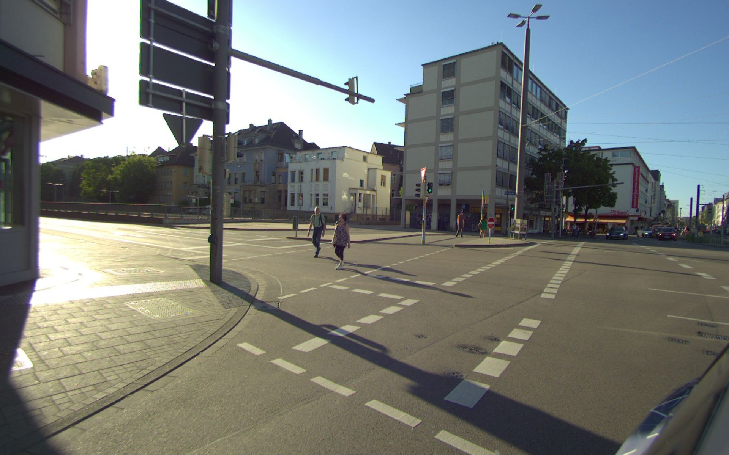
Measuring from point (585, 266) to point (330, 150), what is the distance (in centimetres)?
5036

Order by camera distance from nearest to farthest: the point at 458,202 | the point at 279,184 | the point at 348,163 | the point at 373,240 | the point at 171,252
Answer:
the point at 171,252
the point at 373,240
the point at 458,202
the point at 348,163
the point at 279,184

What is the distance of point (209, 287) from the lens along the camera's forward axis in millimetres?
7608

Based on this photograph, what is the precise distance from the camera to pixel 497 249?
17.2 m

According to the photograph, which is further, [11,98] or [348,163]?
[348,163]

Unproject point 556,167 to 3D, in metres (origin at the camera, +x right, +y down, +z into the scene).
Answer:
(22.76, -6.21, 43.71)

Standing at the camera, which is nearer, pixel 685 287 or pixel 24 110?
pixel 24 110

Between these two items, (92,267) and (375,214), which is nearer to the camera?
(92,267)

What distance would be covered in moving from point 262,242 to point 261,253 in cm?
429

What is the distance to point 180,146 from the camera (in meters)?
8.16

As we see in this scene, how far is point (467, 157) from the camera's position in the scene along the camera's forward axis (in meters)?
42.1

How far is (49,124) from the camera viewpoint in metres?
8.37

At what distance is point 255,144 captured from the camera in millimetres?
69629

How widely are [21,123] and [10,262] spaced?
2615mm

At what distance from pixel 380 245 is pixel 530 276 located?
8997 millimetres

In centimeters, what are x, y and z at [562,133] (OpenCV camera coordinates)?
(3138, -1341, 5846)

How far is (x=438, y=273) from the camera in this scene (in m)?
10.0

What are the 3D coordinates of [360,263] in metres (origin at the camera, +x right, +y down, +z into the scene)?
(0.04, 1.21, 11.84)

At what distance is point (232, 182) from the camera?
245 feet

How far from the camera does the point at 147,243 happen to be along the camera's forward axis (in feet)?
55.5

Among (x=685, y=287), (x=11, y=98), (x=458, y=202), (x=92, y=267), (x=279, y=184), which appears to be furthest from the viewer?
(x=279, y=184)

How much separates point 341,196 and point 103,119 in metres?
49.0

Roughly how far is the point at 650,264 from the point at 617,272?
10.6ft
